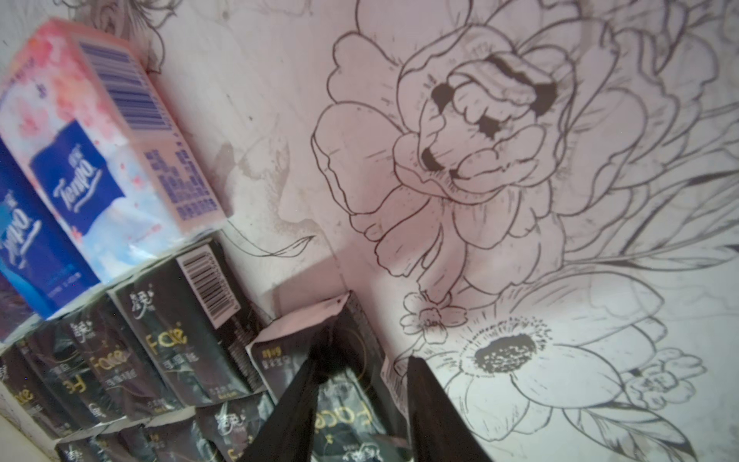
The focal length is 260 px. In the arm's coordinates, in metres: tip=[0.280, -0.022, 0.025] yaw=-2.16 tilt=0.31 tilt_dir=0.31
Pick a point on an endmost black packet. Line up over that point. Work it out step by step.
Endmost black packet: at (343, 415)
Where the gripper would land: (365, 374)
Offset right in the picture ≈ -0.006 m
Offset up in the picture ≈ -0.012 m
Picture right, in the arm's axes = (cos(yaw), sin(yaw)) = (cos(-2.16), sin(-2.16)) = (-0.556, -0.831)
Picture up, in the arm's axes = (-sin(yaw), cos(yaw)) = (0.831, -0.556)
Move = offset right × picture right + offset up × picture up = -0.006 × (-0.556, -0.831) + (-0.012) × (0.831, -0.556) = (-0.007, 0.012) m
New position = tip + move = (0.280, -0.022) + (-0.007, 0.012) = (0.273, -0.010) m
Length of the move = √((-0.007)² + 0.012²) = 0.014 m
Lined up to begin with (within 0.02 m)? 0.014 < 0.02, so yes
